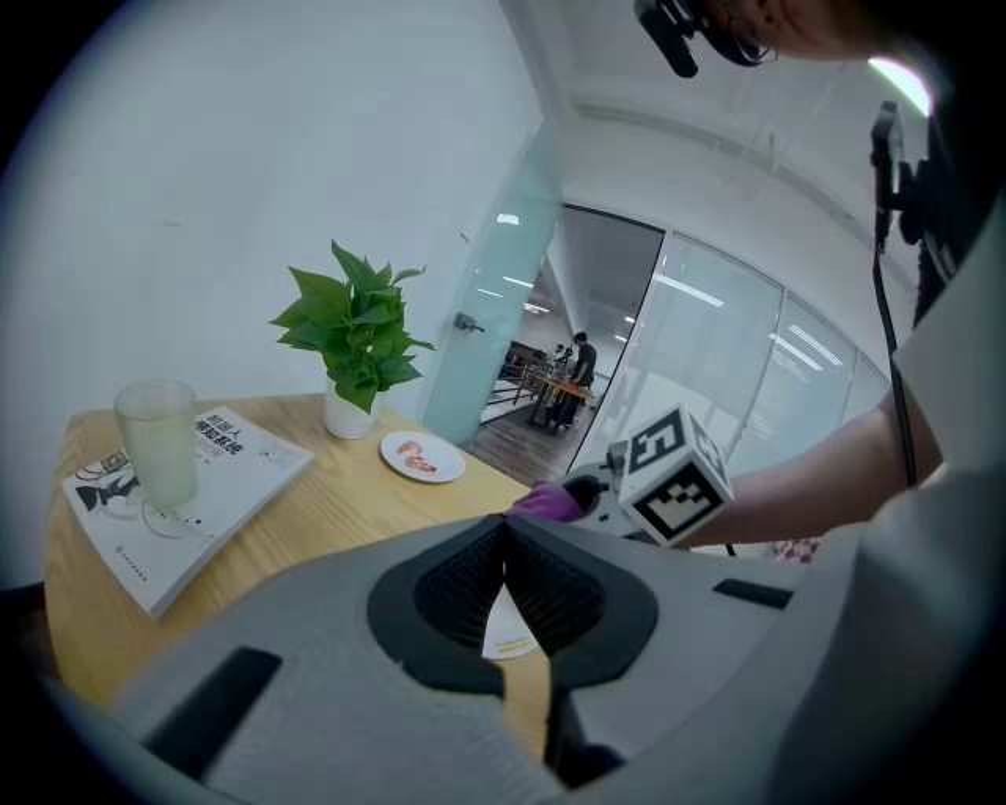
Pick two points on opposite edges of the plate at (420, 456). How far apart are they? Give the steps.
Real span ≈ 15.2 cm
Edge pixels: (381, 443), (463, 470)
Span in pixels = √((463 - 381)² + (470 - 443)²) = 86 px
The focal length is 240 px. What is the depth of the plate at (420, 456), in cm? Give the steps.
Depth = focal length · real span / span in pixels = 240 · 15.2 / 86 = 42.4 cm
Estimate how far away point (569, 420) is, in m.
3.557
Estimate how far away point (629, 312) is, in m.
2.523
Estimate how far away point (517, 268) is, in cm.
147.7
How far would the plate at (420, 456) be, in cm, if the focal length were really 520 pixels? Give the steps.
Depth = focal length · real span / span in pixels = 520 · 15.2 / 86 = 91.9 cm
